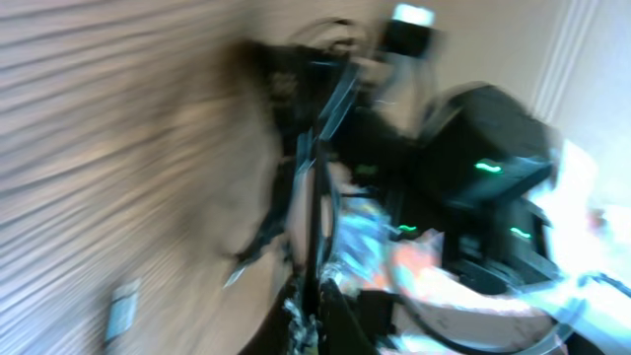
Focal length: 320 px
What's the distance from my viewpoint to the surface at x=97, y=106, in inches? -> About 6.0 inches.
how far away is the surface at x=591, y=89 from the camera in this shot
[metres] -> Looks like 0.710 metres.
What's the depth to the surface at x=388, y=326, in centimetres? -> Close to 46.0 centimetres.
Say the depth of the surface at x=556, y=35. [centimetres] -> Estimated at 67.0 centimetres.
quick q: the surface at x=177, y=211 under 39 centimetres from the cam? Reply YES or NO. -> YES.
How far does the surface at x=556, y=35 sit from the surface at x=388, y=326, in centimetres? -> I'd say 68.7 centimetres.
